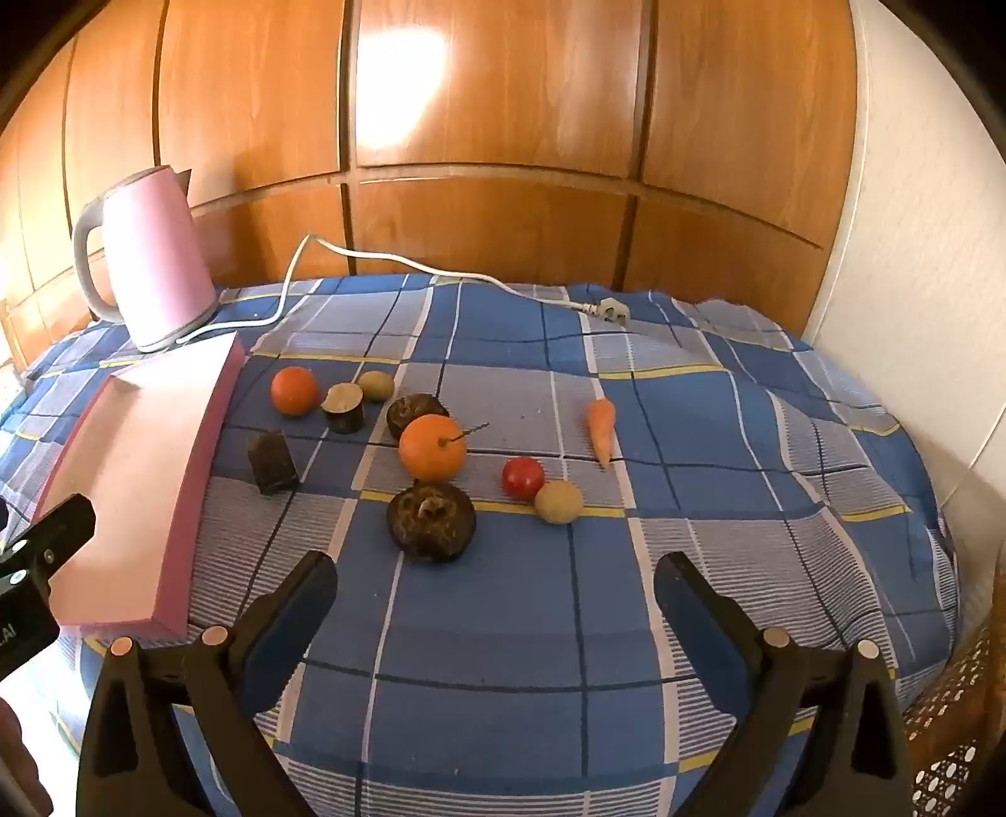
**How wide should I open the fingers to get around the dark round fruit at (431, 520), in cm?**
4.6 centimetres.

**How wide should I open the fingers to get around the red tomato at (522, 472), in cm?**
2.5 centimetres.

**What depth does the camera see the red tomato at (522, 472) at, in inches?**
8.8 inches.

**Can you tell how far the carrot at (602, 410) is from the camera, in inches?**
11.0 inches.

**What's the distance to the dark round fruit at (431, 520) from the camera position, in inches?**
7.5 inches.

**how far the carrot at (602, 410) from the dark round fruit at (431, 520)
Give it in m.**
0.156 metres.

